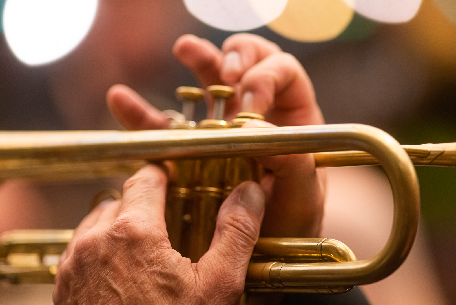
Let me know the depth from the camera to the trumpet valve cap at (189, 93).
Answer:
The distance between the lens and the trumpet valve cap at (189, 93) is 249 millimetres.
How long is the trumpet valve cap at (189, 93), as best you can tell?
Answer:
A ruler laid along the trumpet valve cap at (189, 93) would read about 18 millimetres.
